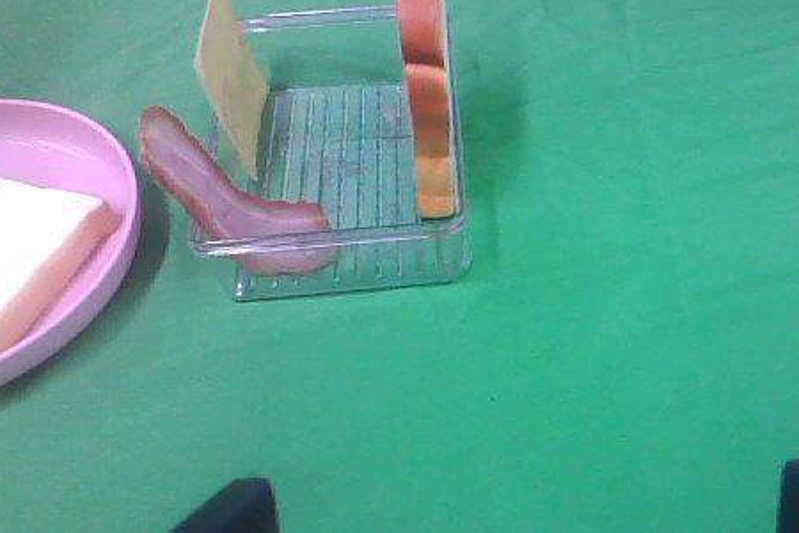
If a right-to-left scan line sweeps across the photo, does it pass the gripper after or before the slice seen at (22, 238)?

before

To keep clear of the slice seen at (22, 238), which way should the gripper head, right or left, from the camera's view?

right

Which vertical rule-of-thirds line is the bacon strip seen at (174, 159) nearer to: right or left?

left

To get the bacon strip seen at (174, 159) farther from the gripper, should someone slide it right or left in the camera image?

left

